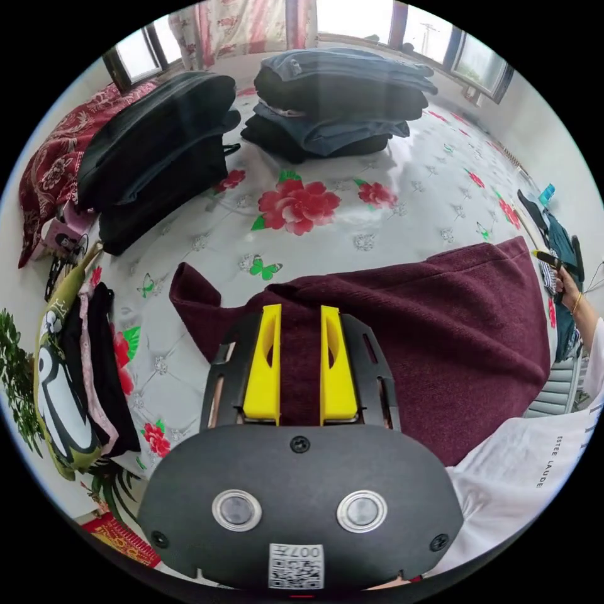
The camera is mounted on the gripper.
Q1. How far back from the lens is point x=180, y=207? (in centimeters)
A1. 28.1 centimetres.

Q2. Does the gap between the lens and point x=258, y=285 exceed 10 centimetres?
A2. Yep.

Q3. i need the depth for point x=283, y=204
(in centimeters)
A3. 26.7 centimetres.

Q4. Depth of point x=429, y=225 from the viewer? (in centimeters)
A4. 25.2 centimetres.

Q5. how far apart point x=320, y=266 and point x=180, y=207
(in centimeters)
A5. 32.0 centimetres.

Q6. Distance of point x=430, y=209 from the lens? (in centimeters)
A6. 26.0 centimetres.

Q7. Please report the distance between the lens and point x=170, y=194. (in centimeters)
A7. 24.9 centimetres.

Q8. depth from camera for point x=320, y=266
(in centimeters)
A8. 24.2 centimetres.

